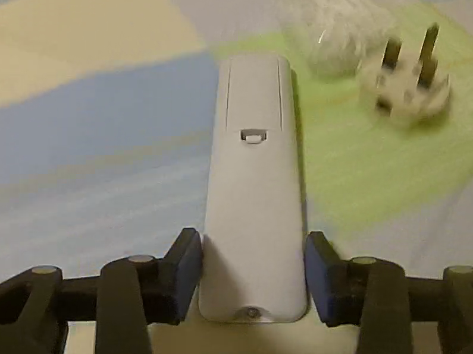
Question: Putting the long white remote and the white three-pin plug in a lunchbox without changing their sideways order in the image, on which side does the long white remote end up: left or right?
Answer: left

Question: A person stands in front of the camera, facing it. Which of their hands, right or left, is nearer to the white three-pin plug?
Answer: left

